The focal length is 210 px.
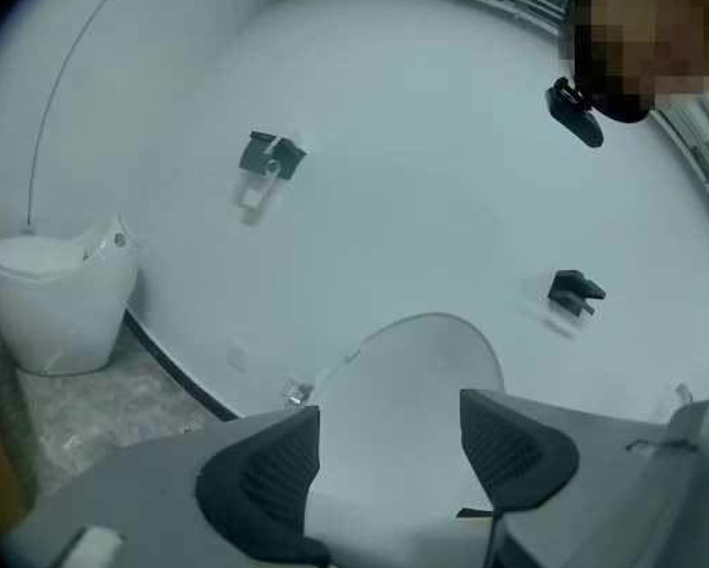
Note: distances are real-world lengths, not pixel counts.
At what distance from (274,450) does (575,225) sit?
916 mm

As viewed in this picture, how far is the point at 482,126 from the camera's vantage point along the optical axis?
53.3 centimetres

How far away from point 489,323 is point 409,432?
1.389 ft

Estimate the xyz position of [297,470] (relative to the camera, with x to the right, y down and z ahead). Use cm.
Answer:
(-2.6, 7.5, 6.8)

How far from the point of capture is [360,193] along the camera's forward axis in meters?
0.618

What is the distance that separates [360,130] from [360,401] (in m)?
0.770

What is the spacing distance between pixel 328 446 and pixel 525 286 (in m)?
0.667

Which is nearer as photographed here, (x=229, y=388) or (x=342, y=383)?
(x=342, y=383)

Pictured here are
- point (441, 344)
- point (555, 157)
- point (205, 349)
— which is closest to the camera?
point (441, 344)

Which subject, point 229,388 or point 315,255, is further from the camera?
point 229,388

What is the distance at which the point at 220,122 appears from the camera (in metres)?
0.744

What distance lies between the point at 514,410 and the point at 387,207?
0.617m

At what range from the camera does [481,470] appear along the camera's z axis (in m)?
0.059

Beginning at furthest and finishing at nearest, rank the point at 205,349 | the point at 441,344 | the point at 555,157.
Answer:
the point at 205,349, the point at 555,157, the point at 441,344

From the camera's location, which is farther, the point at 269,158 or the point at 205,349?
the point at 205,349

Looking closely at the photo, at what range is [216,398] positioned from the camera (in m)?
0.732

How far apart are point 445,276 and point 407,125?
1.709 ft

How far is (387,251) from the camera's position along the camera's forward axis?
602 millimetres

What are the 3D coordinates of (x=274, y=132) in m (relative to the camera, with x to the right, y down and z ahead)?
(-0.315, -0.568, 0.683)

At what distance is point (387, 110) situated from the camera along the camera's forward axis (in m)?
0.600

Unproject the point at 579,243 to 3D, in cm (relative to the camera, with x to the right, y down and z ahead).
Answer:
(75.9, -15.0, 46.4)

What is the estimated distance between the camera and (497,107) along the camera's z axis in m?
0.517

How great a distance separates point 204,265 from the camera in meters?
0.739
